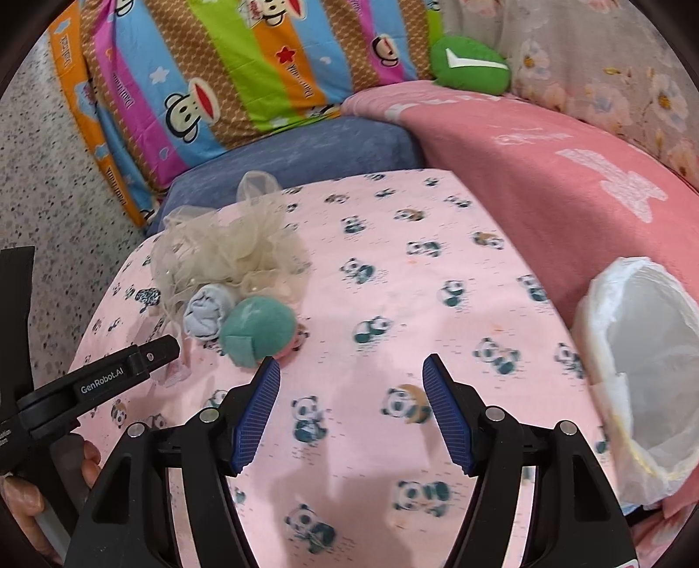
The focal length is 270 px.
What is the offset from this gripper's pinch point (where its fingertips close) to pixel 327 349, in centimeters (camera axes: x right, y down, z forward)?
(-2.0, 0.8, 8.5)

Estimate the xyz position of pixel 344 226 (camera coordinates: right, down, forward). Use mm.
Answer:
(-8, -82, 325)

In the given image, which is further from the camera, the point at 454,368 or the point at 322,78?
the point at 322,78

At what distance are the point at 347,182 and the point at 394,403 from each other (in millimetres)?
353

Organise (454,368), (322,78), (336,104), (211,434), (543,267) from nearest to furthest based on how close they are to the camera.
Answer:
(211,434), (454,368), (543,267), (322,78), (336,104)

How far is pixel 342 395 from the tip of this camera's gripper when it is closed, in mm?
68

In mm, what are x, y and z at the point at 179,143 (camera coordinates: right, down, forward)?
(-568, -495, 659)

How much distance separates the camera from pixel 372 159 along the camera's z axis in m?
0.634

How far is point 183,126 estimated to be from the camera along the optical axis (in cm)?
62.7

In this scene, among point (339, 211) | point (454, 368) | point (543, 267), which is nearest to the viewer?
point (454, 368)

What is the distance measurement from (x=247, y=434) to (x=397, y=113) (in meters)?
0.795

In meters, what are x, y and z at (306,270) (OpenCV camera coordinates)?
(-0.047, -0.024, 0.282)

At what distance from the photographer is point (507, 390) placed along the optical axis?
0.531 ft

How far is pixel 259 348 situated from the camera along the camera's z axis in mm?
190

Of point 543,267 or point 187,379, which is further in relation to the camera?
point 543,267

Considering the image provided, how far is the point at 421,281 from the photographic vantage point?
0.246 m

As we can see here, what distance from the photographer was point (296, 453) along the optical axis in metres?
0.161

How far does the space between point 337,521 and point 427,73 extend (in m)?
1.361

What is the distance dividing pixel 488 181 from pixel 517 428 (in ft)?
1.646

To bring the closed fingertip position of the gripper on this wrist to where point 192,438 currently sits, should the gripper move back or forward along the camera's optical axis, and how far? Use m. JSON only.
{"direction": "back", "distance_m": 0.069}

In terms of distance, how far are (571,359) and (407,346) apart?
0.142 meters

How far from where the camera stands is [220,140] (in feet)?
2.413

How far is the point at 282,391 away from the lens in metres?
0.195

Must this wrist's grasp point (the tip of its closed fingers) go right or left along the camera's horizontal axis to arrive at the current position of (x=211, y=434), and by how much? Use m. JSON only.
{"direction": "left", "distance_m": 0.043}

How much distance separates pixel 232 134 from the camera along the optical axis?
0.745 metres

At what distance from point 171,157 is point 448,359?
38.40 inches

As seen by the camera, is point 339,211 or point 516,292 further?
point 339,211
